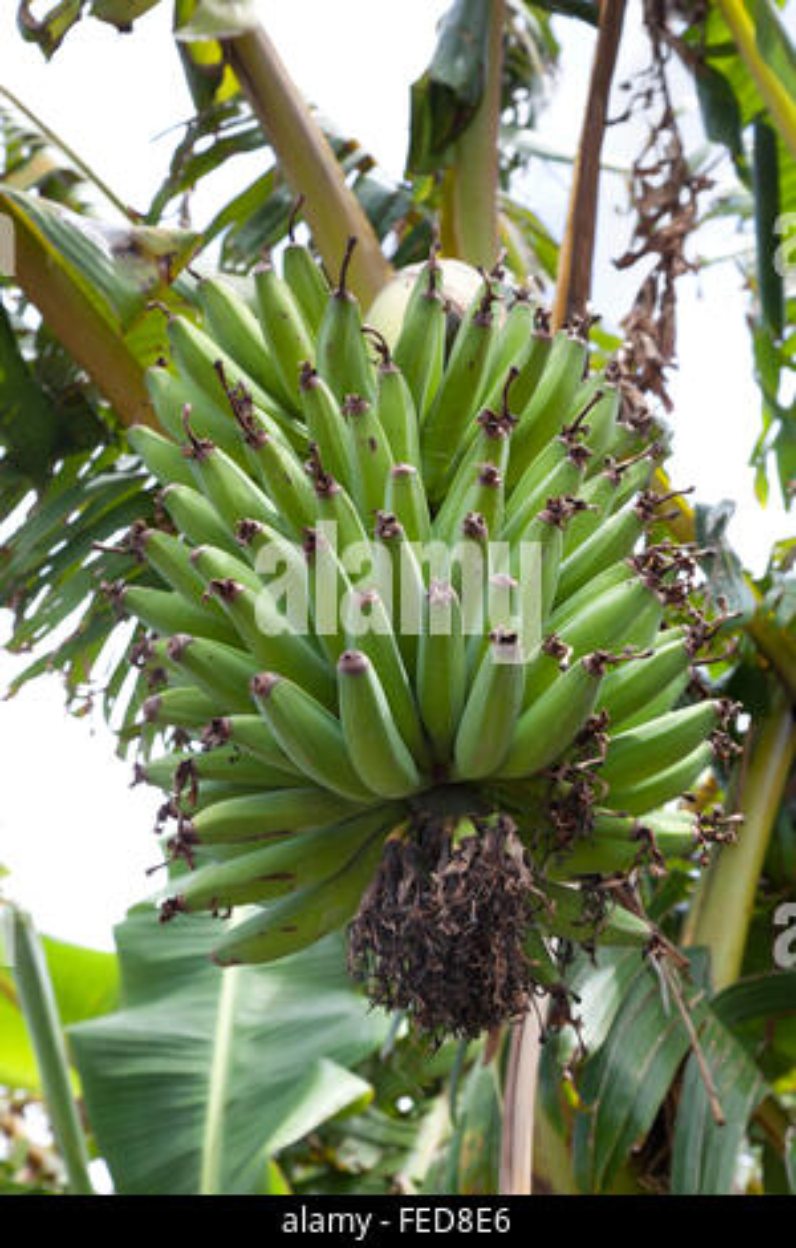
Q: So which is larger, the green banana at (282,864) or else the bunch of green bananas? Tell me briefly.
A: In real life, the bunch of green bananas.
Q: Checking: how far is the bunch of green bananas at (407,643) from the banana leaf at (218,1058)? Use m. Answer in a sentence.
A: It's about 1.00 metres.
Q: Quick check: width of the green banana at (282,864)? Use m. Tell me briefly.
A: Just about 0.04 metres.
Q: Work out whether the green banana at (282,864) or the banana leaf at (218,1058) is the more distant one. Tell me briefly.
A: The banana leaf, by depth.
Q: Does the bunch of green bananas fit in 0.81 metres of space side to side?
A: yes
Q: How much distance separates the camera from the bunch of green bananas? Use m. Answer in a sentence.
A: It's about 1.41 metres away.
